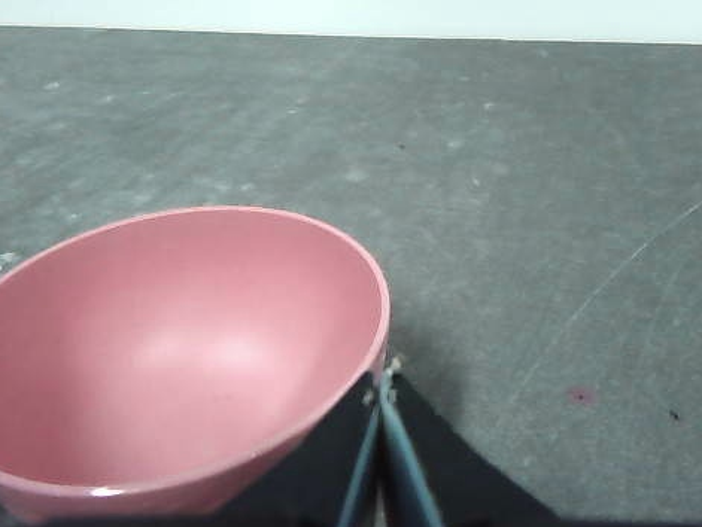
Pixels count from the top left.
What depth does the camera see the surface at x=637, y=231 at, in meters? 0.390
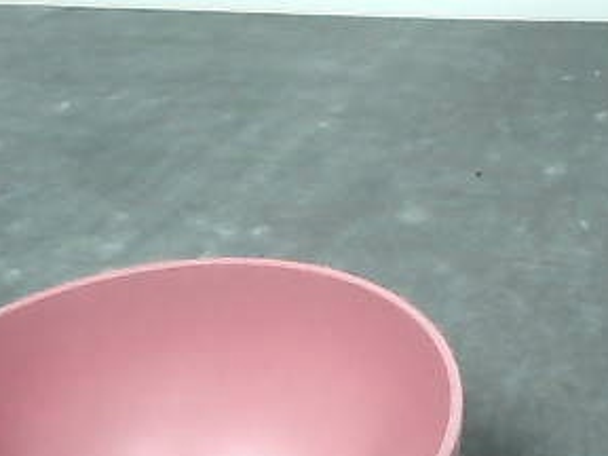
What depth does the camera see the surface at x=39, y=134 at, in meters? 0.617
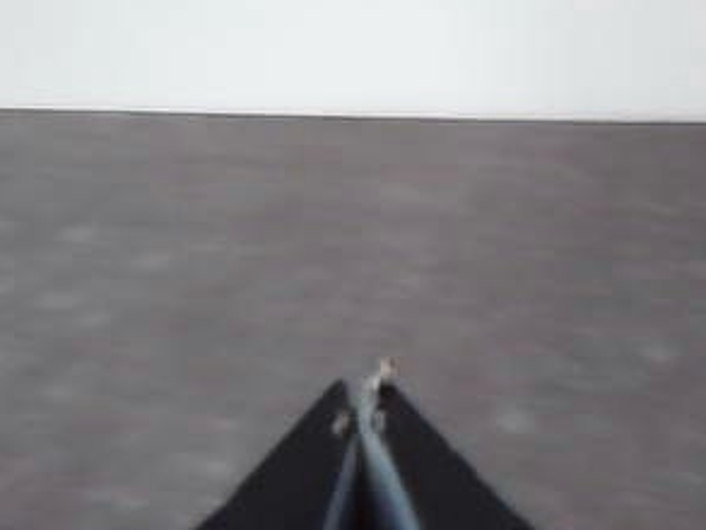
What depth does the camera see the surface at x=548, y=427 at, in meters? 0.530
